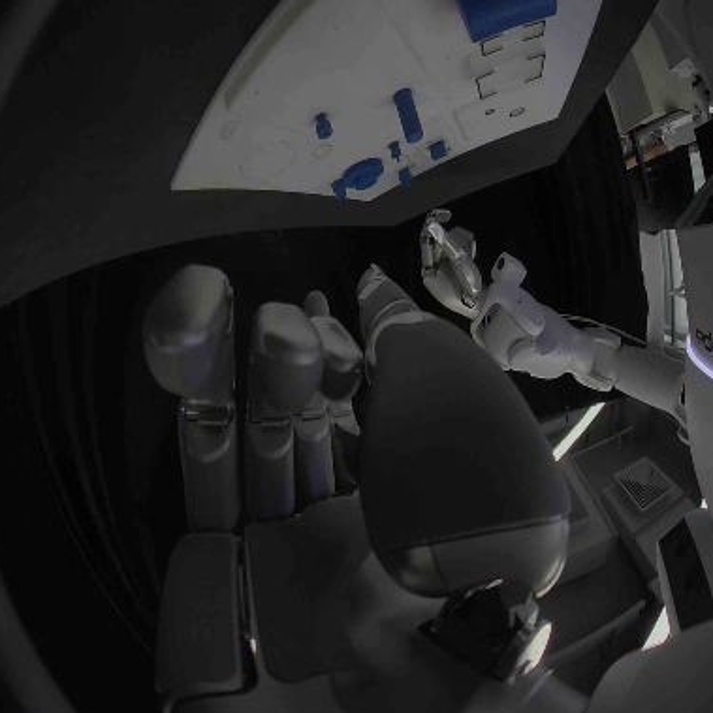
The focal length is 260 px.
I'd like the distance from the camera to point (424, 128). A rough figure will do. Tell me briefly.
25 cm from the camera.
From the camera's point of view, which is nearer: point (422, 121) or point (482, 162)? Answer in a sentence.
Point (422, 121) is closest.
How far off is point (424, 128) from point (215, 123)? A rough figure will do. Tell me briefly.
Best guess: 23 cm.
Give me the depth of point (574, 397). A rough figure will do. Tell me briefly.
Maybe 110 cm.
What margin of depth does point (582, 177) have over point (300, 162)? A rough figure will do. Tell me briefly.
Roughly 67 cm.
